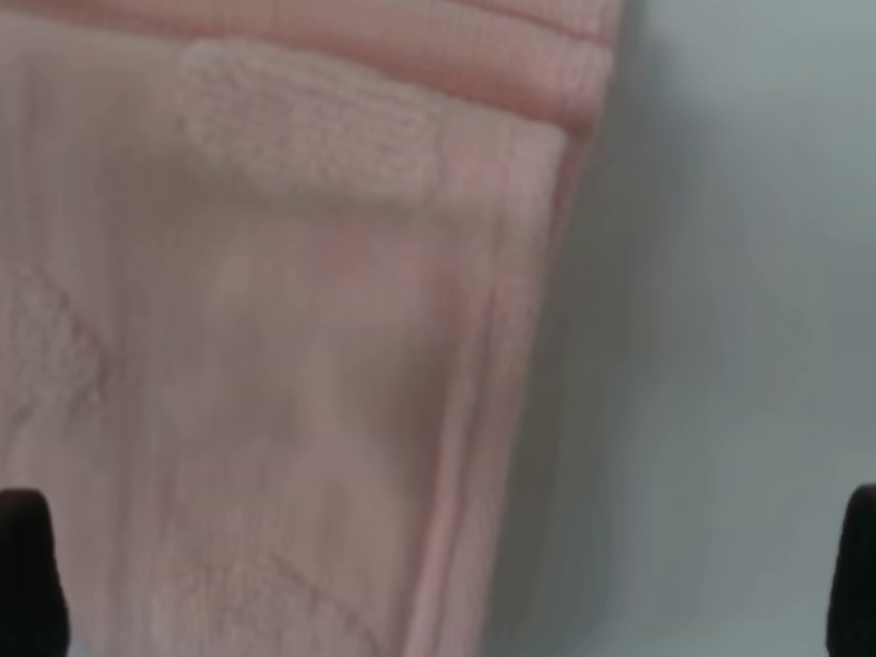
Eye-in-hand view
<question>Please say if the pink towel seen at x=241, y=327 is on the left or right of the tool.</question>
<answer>left</answer>
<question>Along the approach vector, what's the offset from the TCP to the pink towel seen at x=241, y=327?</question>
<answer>1.6 inches</answer>
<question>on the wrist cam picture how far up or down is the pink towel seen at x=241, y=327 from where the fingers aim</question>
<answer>0.2 inches up</answer>
